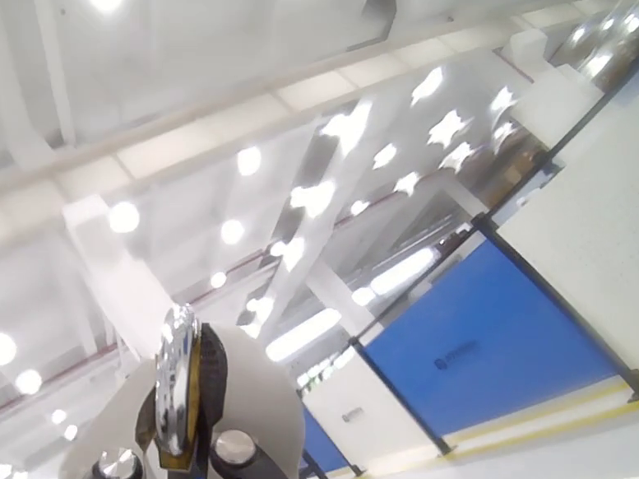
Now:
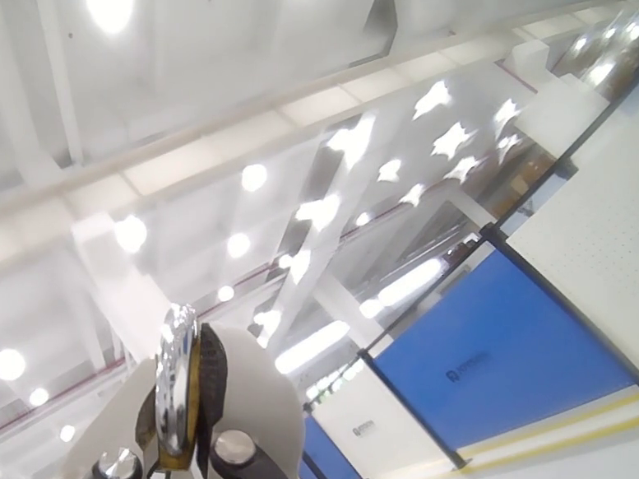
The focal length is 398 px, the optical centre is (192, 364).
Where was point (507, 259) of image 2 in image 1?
[498, 249]
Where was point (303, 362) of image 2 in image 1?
[294, 349]
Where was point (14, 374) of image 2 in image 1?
[5, 359]
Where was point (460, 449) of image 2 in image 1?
[446, 436]
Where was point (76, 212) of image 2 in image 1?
[68, 195]
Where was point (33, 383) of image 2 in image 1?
[23, 367]
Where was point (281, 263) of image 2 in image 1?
[274, 251]
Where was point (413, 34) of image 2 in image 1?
[411, 19]
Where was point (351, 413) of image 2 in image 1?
[341, 400]
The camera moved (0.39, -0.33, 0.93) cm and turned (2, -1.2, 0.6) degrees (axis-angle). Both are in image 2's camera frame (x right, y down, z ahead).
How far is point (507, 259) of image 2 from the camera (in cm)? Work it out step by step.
In image 1: (498, 249)
Lens distortion: too large to triangulate
Depth by eye: about 207.0 cm
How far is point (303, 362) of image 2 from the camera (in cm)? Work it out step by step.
In image 1: (294, 349)
Lens distortion: small
Corrected for the turn = (294, 349) rotated by (-2, 1.2, -0.6) degrees = (303, 362)
Shift in x = 303 - 303 = 0 px, too small to triangulate
Depth by eye: about 725.5 cm
